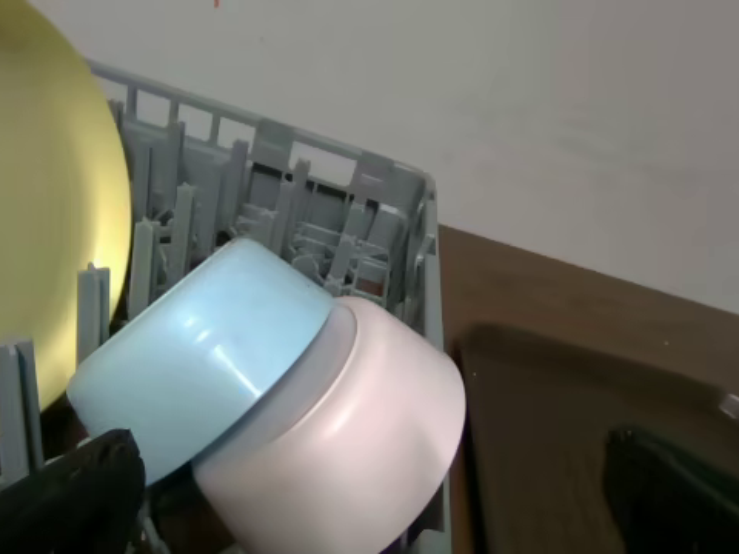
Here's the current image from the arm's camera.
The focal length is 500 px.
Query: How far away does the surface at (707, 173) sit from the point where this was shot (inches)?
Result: 22.4in
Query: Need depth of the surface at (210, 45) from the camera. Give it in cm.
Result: 53.9cm
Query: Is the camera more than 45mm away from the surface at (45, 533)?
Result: yes
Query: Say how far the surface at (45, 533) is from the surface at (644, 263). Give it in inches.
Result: 27.3in
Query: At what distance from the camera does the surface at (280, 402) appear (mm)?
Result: 177mm
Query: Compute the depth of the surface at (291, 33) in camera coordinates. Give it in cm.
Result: 52.6cm
